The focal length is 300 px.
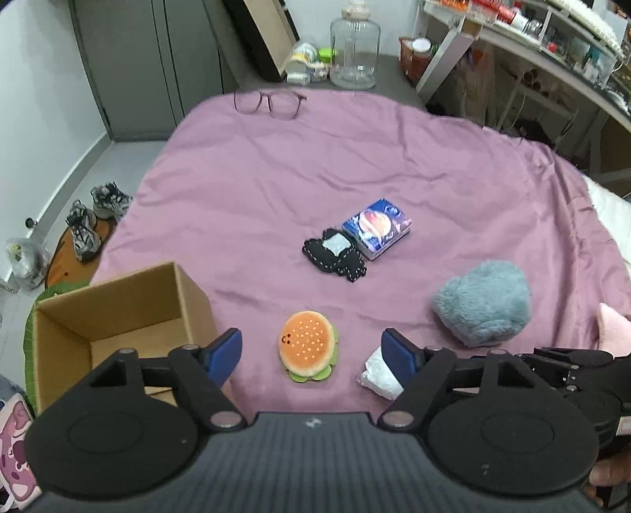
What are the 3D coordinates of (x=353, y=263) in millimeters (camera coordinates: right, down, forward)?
(44, 0, 313)

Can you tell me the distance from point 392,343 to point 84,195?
4.694 feet

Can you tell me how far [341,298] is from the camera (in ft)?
0.984

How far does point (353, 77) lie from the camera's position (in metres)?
0.611

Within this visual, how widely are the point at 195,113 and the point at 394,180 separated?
39.3 cm

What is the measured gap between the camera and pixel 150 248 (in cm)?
32.2

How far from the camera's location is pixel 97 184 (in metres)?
1.053

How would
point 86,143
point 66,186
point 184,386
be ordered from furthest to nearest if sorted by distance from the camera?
point 86,143 > point 66,186 > point 184,386

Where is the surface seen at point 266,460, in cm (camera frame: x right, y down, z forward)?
(-0.9, 3.8, 4.7)

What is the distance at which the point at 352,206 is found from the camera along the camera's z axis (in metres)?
0.366

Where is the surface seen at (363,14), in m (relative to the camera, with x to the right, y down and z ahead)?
(0.115, -0.563, 0.480)

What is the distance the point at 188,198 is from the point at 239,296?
166 millimetres

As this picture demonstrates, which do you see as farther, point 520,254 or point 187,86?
point 187,86

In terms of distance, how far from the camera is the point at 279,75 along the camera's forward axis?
0.623 m

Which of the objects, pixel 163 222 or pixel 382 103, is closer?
pixel 163 222

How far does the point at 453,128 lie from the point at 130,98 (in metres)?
1.349

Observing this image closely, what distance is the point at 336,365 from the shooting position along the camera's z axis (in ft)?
0.864

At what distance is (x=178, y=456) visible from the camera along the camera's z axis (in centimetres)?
4.5

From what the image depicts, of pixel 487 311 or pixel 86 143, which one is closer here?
pixel 487 311

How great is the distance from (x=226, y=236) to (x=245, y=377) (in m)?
0.165

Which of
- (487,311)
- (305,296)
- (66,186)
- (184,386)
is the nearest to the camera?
(184,386)

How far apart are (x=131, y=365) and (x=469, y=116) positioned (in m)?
1.024

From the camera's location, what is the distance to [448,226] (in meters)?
0.354
